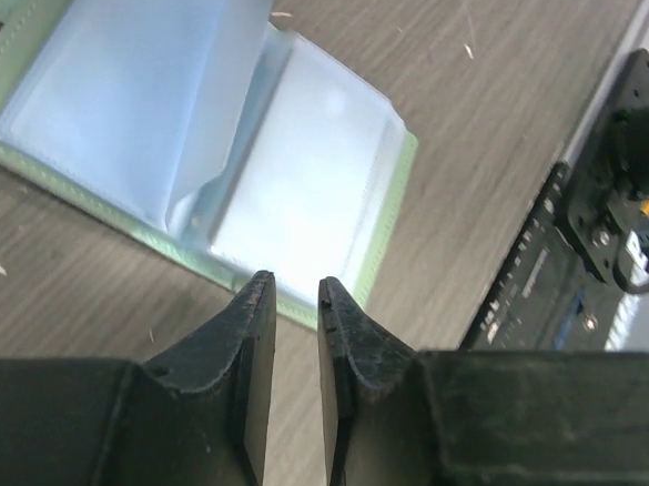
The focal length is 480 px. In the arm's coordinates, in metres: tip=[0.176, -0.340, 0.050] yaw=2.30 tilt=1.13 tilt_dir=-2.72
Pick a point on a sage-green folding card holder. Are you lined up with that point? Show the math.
Sage-green folding card holder: pixel (173, 113)
Going straight down, the gripper lands at: (241, 290)
Gap right in the picture ≈ -0.033 m
Gap up in the picture ≈ 0.058 m
Picture right, in the arm's axes = (cos(yaw), sin(yaw)) = (cos(2.30), sin(2.30)) = (-0.666, 0.746)
Picture up, in the arm's axes = (-sin(yaw), cos(yaw)) = (-0.746, -0.666)
Move = gap right × picture right + gap up × picture up = -0.033 × (-0.666, 0.746) + 0.058 × (-0.746, -0.666) = (-0.021, -0.063) m
Target = tip + move = (0.176, -0.340) + (-0.021, -0.063) = (0.155, -0.403) m
Length of the move = √((-0.021)² + (-0.063)²) = 0.066 m
Lined up (within 0.02 m)? 0.066 ≥ 0.02, so no
